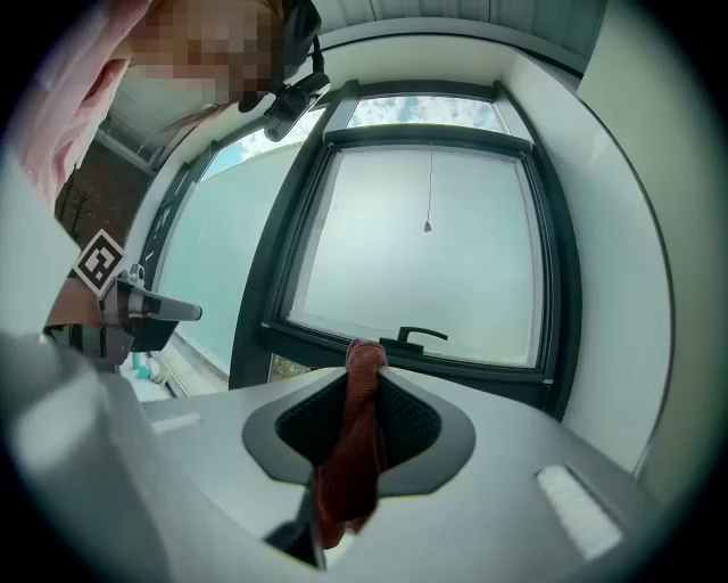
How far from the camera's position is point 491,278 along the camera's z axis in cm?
43.8

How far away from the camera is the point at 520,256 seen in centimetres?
42.5

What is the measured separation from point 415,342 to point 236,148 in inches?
78.27

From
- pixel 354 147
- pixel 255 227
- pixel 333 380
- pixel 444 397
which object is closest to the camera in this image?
pixel 444 397

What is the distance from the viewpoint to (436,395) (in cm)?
6.3

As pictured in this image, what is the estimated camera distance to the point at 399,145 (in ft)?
1.80

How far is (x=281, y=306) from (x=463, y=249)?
1.972 feet

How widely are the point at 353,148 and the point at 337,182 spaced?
0.556 ft

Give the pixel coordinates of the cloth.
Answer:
[354, 444]

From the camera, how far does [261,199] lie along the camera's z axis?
77.4 centimetres

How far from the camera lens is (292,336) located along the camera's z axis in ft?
1.57

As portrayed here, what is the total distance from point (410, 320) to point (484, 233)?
36.2 centimetres

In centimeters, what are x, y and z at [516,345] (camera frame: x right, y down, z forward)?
(44.4, 17.2, 38.4)

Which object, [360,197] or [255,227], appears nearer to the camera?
[360,197]

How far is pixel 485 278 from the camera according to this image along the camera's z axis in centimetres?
44.3

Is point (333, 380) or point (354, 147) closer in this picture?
point (333, 380)

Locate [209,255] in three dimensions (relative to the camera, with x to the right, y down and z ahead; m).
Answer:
(-0.921, -0.182, 0.824)

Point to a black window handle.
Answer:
(405,335)

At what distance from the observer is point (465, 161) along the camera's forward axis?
52.6 cm
